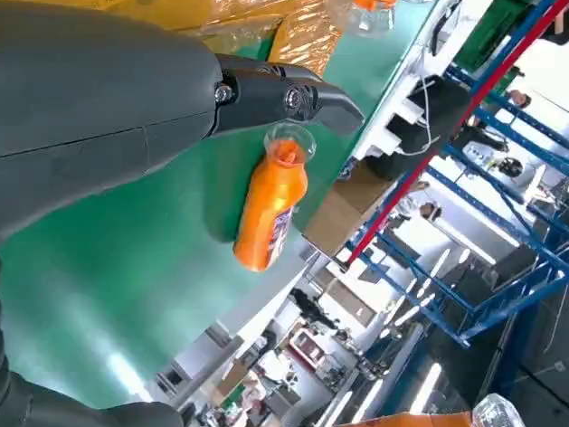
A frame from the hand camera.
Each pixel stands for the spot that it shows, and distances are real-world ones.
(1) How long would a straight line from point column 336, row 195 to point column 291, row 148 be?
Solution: 56.2 cm
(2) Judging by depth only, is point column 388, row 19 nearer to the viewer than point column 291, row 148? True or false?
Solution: true
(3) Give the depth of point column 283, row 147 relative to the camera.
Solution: 49.2 cm
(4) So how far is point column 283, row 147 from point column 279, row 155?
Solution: 1.2 cm
